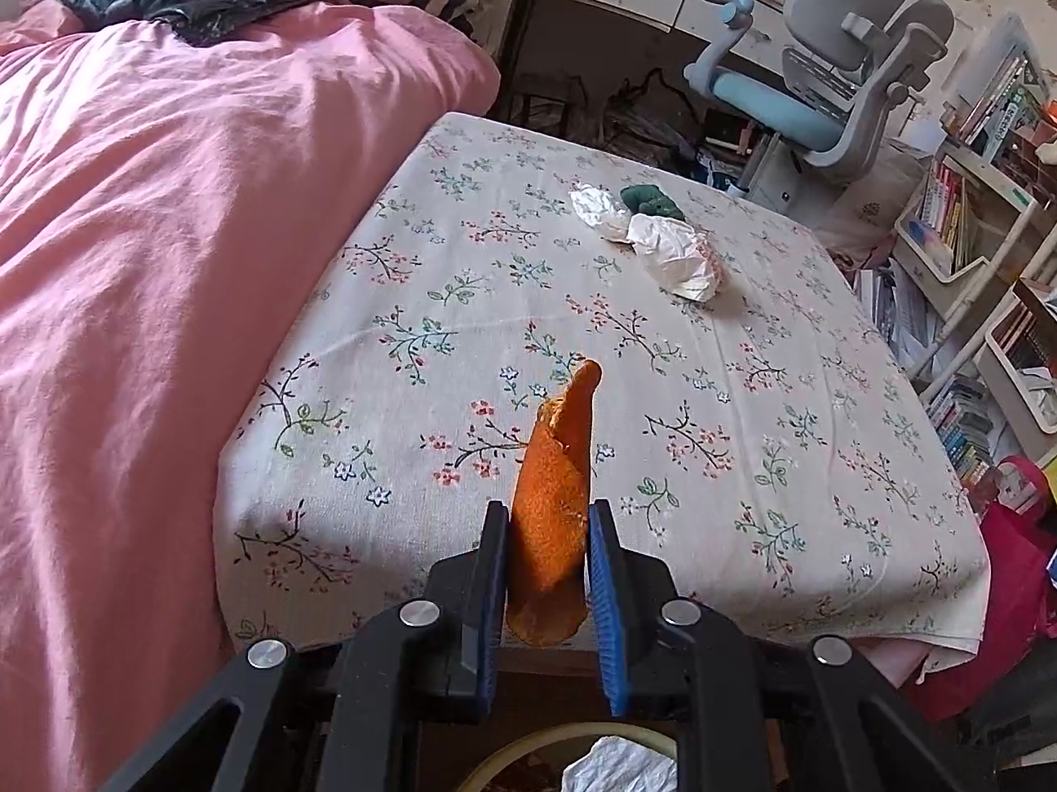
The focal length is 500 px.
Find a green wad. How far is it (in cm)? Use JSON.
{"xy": [652, 200], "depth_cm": 43.1}
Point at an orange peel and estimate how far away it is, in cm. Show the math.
Location: (555, 489)
Edges: (512, 500), (587, 504)
Size in pixels = √((587 - 512)² + (504 - 500)²) = 75 px
Physical size ≈ 1.9 cm
Distance = focal length · physical size / size in pixels = 500 · 1.9 / 75 = 12.7 cm
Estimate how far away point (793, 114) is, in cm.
77.0
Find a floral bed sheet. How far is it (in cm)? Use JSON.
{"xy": [464, 318], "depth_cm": 28.3}
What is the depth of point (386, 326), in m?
0.260
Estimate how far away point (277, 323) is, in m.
0.236
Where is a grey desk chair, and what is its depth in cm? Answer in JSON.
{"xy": [839, 73], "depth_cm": 72.6}
